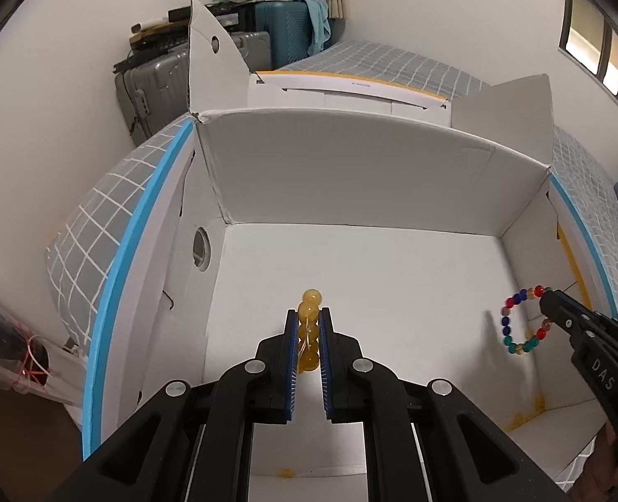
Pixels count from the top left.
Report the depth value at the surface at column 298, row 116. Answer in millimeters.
Close to 155 mm.
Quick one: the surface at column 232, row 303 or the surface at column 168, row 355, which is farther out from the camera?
The surface at column 232, row 303 is further.
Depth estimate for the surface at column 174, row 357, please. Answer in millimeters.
I'd say 128 mm.
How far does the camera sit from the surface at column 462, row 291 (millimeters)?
I'd estimate 215 mm.
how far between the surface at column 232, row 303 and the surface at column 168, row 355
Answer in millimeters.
Best guess: 84 mm.
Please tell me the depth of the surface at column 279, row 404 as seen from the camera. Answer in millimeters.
It's 61 mm away.
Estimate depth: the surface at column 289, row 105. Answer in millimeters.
About 343 mm.
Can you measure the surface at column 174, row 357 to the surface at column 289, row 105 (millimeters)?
Close to 362 mm.
